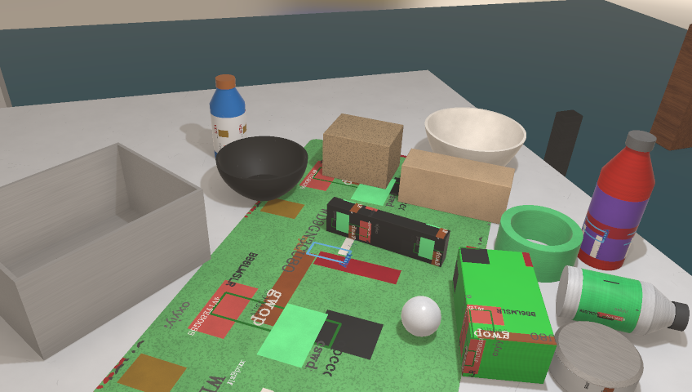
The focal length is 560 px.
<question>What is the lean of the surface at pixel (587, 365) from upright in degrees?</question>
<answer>90</answer>
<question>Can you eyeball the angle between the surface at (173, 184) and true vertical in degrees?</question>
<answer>0</answer>
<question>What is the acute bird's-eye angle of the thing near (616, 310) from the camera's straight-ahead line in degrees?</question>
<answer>74</answer>
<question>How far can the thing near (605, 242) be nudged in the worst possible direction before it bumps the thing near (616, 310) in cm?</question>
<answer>7</answer>
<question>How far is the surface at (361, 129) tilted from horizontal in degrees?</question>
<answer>0</answer>
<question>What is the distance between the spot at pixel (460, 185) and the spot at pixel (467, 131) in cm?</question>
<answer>20</answer>
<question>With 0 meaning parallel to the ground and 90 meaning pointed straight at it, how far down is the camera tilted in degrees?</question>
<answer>33</answer>
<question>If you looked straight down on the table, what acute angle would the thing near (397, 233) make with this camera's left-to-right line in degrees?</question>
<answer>25</answer>
